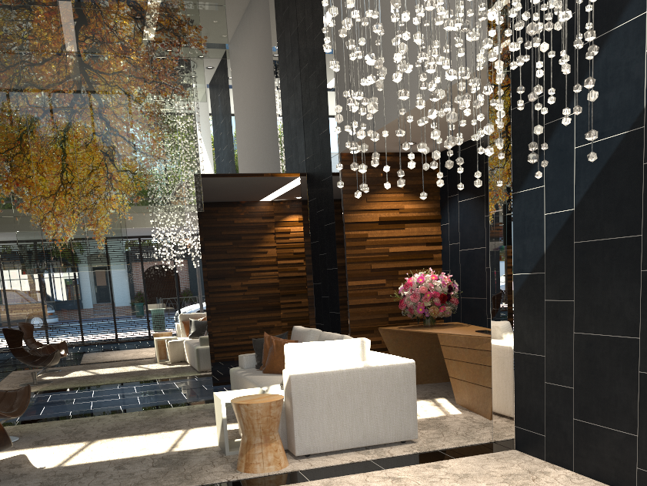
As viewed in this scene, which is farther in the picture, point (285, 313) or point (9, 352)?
point (285, 313)

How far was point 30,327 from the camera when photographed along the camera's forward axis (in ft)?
27.1

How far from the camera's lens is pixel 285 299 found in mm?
12320

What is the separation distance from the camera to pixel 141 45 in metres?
8.07

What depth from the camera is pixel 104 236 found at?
7.77m

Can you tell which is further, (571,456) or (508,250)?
(508,250)

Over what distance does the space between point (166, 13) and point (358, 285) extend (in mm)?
3708

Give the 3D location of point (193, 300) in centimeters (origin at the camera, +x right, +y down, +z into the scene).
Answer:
(-174, 76, 892)

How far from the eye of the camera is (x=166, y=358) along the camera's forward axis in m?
8.74

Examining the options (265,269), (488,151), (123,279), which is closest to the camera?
(488,151)

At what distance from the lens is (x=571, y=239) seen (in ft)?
13.9

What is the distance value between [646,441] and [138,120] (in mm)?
6375

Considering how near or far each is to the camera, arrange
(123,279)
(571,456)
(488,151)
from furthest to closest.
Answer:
(123,279), (571,456), (488,151)

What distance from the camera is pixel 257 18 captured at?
9475 millimetres

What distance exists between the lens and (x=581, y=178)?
4.17 meters

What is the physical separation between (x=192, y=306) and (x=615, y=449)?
20.4 feet

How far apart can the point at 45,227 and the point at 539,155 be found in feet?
17.8

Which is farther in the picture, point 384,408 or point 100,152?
point 100,152

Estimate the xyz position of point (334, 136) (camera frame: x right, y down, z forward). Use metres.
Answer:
(0.13, -1.22, 8.39)

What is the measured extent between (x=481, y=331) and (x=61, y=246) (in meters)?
4.70

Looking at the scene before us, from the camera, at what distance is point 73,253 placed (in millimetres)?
7645

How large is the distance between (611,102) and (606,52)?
0.90 ft

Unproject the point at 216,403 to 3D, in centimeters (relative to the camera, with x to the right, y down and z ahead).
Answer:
(-89, 130, 534)
